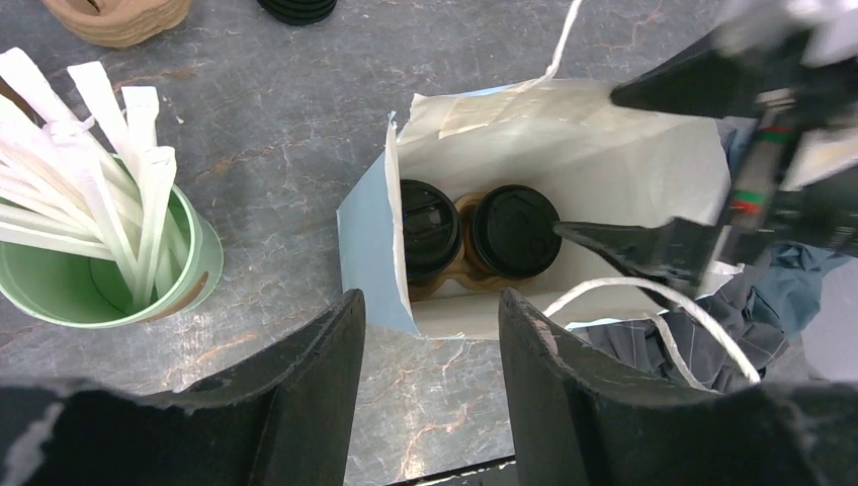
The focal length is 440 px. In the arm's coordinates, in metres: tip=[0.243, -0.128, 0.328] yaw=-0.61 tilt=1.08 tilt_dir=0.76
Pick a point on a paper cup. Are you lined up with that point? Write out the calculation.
Paper cup: pixel (67, 288)
Going straight down, the gripper lands at: (324, 312)
Error right in the image ≈ -0.185 m
Error up in the image ≈ 0.016 m
Image right, in the arm's axes = (cos(yaw), sin(yaw)) = (cos(-0.61), sin(-0.61)) = (0.820, -0.573)
Image up, in the arm's axes = (-sin(yaw), cos(yaw)) = (0.573, 0.820)
Move = error right × image right + error up × image up = -0.185 × (0.820, -0.573) + 0.016 × (0.573, 0.820) = (-0.143, 0.119) m
Target = tip + move = (0.243, -0.128) + (-0.143, 0.119) = (0.100, -0.009) m
Distance to move = √((-0.143)² + 0.119²) = 0.186 m
Lined up (within 0.02 m)? 0.186 ≥ 0.02, so no
